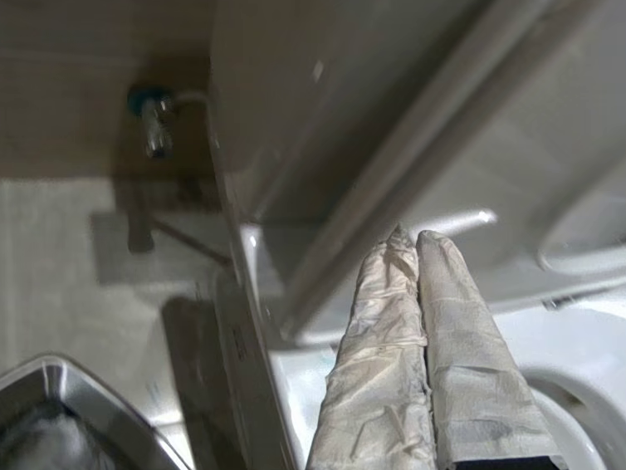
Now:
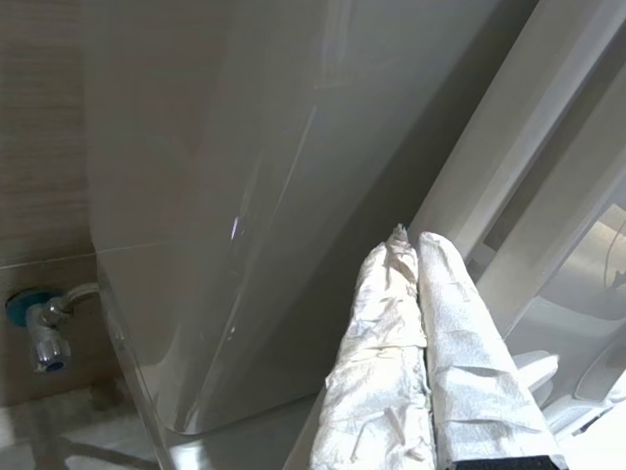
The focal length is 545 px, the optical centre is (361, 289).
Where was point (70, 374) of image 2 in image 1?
[165, 164]
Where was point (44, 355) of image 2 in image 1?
[152, 144]
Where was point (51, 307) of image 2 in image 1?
[162, 105]
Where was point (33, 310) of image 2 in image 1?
[148, 103]
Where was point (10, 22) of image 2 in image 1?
out of view
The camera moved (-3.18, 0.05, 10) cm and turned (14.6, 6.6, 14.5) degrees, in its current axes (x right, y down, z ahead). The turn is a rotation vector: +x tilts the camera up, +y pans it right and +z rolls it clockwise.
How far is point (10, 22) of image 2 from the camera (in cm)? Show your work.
In image 1: out of view, so can't triangulate
Depth by eye ~ 33.8 cm
